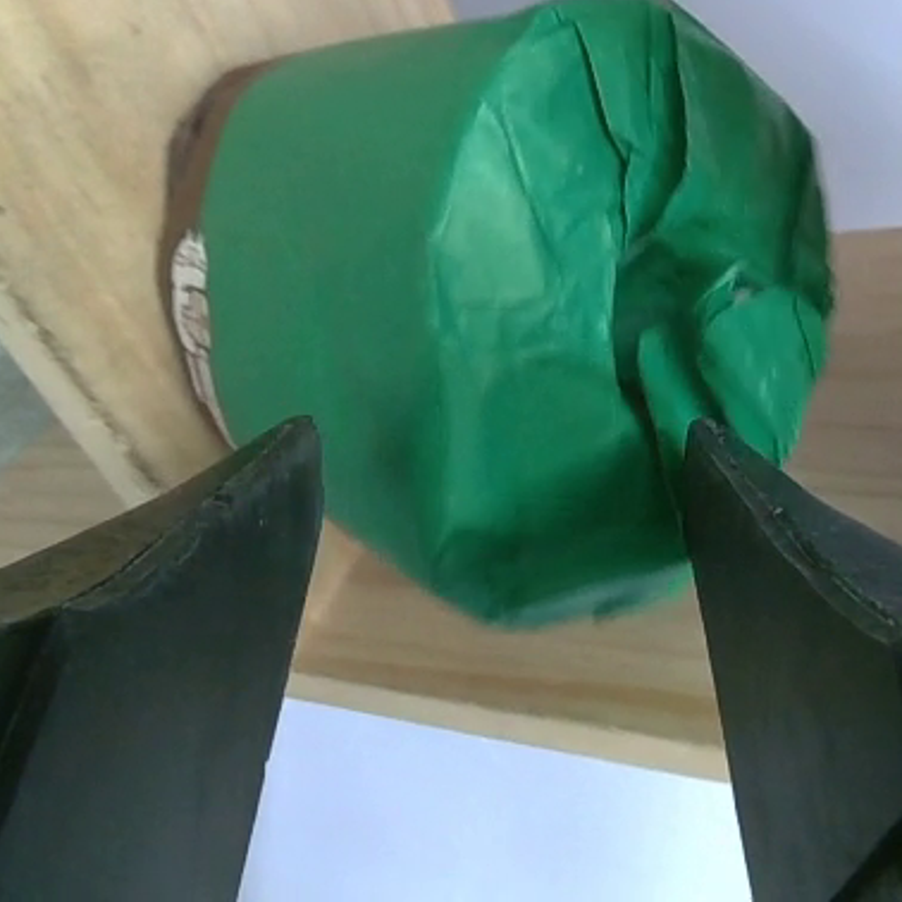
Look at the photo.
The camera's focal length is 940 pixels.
Q1. Ignoring left-right and up-down, how far ahead of the fingers along the approach axis is the green canister in cm?
A1. Looking down the gripper's axis, the fingertips are behind the green canister by 1.4 centimeters.

Q2. how much left or right till im lined up with the green canister
(Unit: cm)
A2. Laterally, the green canister lies away from the gripper tips by 0.1 centimeters left.

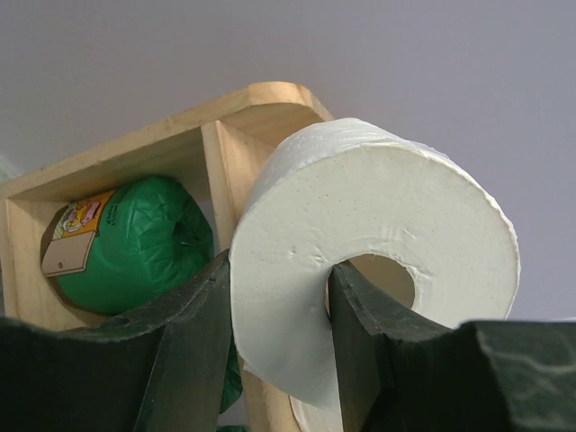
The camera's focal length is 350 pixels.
Q3. how much left or right till im lined up with the end roll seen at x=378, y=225
(Unit: cm)
A3. Laterally, the end roll lies away from the gripper tips by 3.5 centimeters right.

